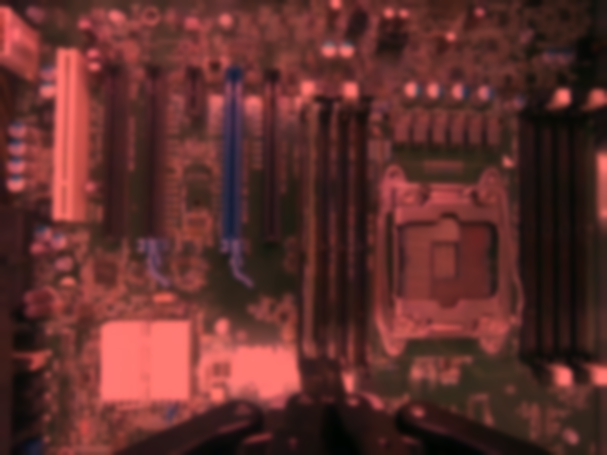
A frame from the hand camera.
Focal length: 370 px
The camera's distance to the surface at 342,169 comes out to 204 mm.
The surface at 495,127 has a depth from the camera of 206 mm.
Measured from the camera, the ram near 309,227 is 202 mm away.
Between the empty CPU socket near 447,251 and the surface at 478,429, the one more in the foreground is the surface at 478,429.
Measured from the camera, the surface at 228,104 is 196 mm away.
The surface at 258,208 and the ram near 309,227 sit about 30 mm from each other.
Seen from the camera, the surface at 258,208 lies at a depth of 202 mm.
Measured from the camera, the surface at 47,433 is 193 mm away.
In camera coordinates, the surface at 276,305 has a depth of 202 mm.
